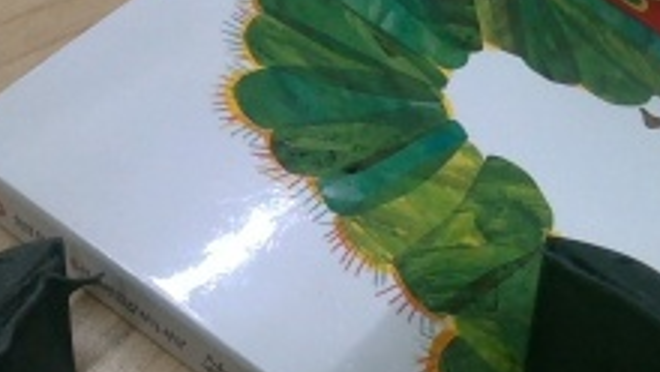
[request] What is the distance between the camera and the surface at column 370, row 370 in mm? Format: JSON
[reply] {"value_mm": 88}
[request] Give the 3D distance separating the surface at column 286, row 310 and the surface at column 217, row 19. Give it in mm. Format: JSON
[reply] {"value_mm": 61}
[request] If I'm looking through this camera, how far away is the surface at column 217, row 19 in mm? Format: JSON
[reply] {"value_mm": 123}
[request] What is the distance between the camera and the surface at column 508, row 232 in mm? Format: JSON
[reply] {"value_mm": 111}
